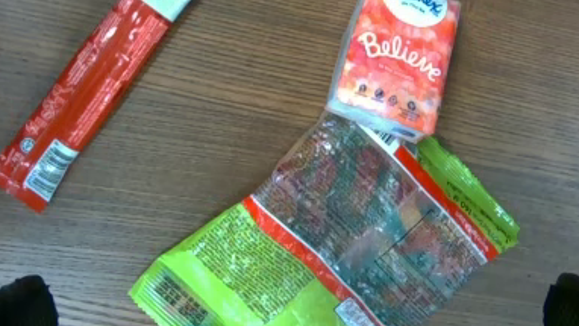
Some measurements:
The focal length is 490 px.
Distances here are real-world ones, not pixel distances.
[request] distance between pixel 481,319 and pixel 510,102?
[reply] 13.3 cm.
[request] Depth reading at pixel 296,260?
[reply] 26.5 cm.
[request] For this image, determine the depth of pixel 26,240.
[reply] 27.0 cm.
